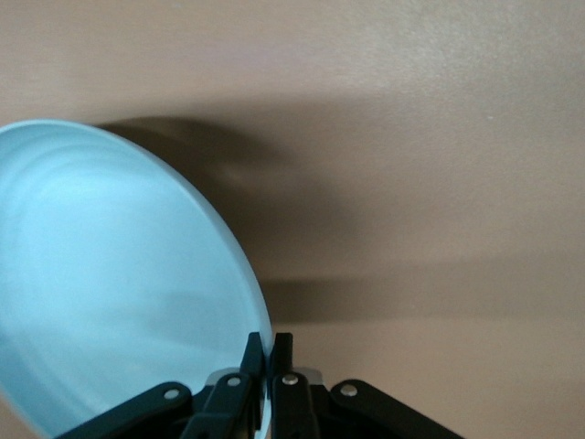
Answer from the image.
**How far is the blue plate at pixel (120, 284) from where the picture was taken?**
Maybe 0.188 meters.

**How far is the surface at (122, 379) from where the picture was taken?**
Maybe 0.197 meters.

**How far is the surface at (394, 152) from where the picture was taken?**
Maybe 0.164 meters.

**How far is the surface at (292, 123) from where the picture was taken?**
Maybe 0.164 meters.

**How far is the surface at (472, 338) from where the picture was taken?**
Maybe 0.193 meters.

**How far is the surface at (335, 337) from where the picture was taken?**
Maybe 0.201 meters.

